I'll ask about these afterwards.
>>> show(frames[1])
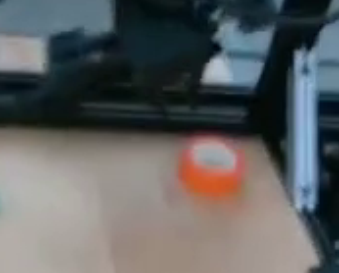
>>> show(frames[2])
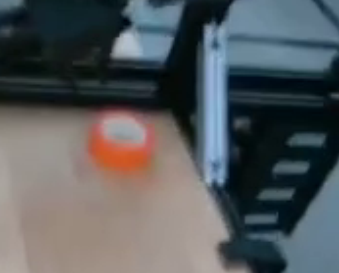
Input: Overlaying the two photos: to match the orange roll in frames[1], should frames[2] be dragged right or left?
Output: right
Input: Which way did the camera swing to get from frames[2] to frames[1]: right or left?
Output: left
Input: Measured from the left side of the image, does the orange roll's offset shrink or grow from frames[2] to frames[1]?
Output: grow
